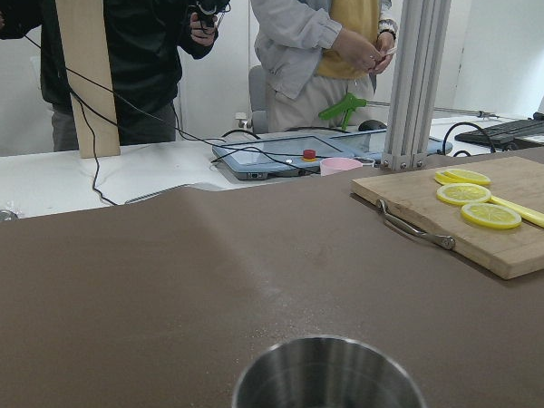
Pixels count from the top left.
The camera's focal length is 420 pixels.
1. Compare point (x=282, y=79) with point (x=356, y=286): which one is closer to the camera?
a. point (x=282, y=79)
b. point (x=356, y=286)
b. point (x=356, y=286)
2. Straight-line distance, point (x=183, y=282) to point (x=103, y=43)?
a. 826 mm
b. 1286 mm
a. 826 mm
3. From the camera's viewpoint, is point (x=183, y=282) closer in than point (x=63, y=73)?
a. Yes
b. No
a. Yes
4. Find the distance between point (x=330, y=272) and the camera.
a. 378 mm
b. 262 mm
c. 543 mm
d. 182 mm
a. 378 mm
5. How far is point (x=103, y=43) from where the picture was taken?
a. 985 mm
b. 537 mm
a. 985 mm
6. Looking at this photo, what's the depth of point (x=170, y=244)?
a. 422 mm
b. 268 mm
a. 422 mm
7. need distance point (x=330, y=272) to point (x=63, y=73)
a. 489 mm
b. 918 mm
b. 918 mm
